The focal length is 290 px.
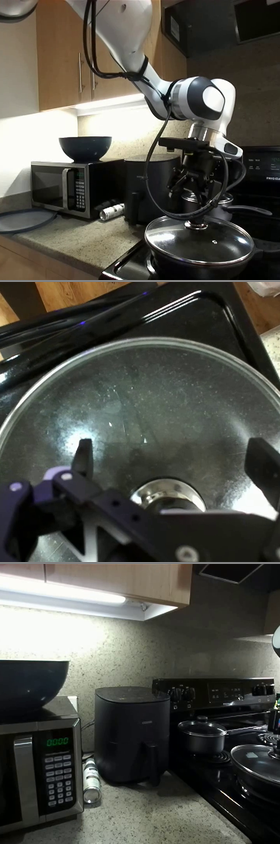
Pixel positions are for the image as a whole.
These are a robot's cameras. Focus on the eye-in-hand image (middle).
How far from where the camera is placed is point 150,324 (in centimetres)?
29.7

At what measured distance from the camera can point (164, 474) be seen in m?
0.280

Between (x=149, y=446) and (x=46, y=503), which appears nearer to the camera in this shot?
(x=46, y=503)

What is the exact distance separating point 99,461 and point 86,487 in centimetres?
16.3

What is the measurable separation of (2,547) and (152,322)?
0.870 ft

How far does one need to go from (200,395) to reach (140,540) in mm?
197

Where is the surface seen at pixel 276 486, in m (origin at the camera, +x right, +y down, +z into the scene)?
(0.063, 0.030, 0.137)

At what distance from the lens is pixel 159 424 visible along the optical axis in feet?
0.897

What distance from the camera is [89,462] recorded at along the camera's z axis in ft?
0.428

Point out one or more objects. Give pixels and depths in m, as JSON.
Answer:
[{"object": "lid", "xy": [147, 403], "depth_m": 0.264}]

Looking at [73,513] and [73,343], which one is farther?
[73,343]

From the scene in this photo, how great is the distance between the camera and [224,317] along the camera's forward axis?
30.8cm

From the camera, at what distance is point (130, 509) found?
89mm

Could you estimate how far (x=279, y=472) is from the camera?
0.134 m

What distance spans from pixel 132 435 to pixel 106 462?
0.037 m

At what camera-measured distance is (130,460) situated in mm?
275

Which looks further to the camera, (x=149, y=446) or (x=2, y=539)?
(x=149, y=446)

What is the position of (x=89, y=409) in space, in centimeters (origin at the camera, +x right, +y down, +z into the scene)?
(-4.6, -1.1, 25.3)
